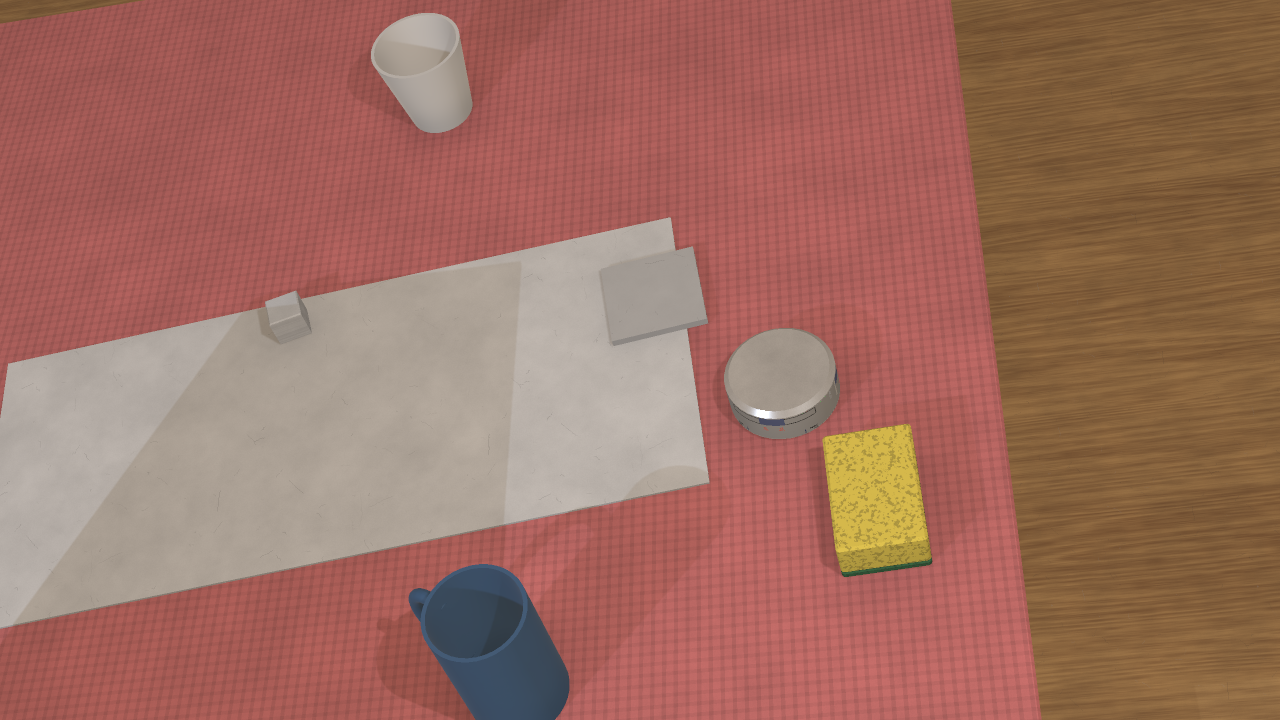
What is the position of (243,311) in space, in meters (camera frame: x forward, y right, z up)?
(1.605, -0.342, 0.042)

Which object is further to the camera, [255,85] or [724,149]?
[255,85]

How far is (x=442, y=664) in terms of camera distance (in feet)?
4.052

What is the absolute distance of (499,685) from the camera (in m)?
1.240

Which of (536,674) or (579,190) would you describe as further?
(579,190)

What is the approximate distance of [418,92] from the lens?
5.358 ft

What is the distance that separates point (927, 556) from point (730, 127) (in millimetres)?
475

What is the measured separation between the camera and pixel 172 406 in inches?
61.19

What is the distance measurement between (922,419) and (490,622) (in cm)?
35.5

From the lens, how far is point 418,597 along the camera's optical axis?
4.171ft

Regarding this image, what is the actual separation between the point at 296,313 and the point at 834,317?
1.469 ft

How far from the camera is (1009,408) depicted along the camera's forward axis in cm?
209.7

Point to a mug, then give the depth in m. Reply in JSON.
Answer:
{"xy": [480, 627], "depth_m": 1.309}

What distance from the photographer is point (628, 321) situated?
149.4cm

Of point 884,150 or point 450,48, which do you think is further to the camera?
point 450,48

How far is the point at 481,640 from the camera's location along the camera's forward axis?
1320 millimetres

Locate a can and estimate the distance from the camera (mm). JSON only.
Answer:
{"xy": [782, 383], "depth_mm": 1392}

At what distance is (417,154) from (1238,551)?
3.095ft

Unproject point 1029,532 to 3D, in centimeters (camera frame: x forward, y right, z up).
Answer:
(199.7, 41.9, -18.5)
